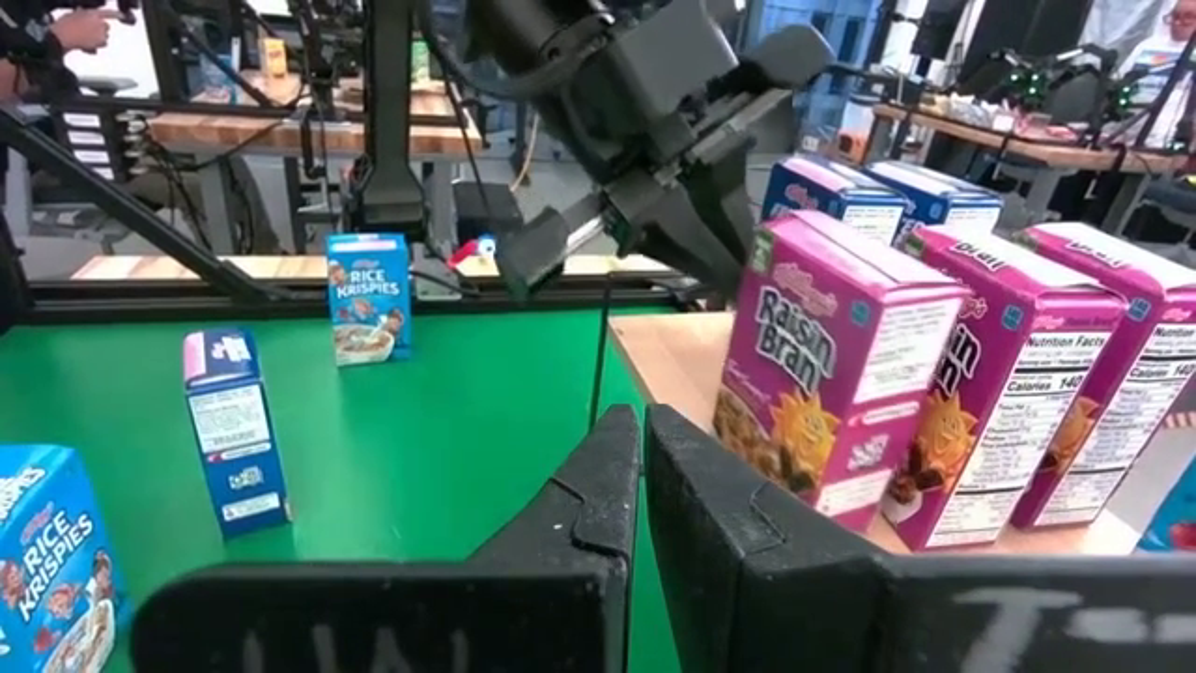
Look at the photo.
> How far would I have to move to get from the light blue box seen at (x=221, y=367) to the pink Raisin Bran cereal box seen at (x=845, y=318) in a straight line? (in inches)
That's roughly 14.1 inches.
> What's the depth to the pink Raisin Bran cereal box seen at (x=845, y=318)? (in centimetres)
I'd estimate 18.5 centimetres.
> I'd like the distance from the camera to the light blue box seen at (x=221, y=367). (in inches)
Its depth is about 14.6 inches.
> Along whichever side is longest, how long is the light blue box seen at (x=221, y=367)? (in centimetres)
It's about 13.8 centimetres long.
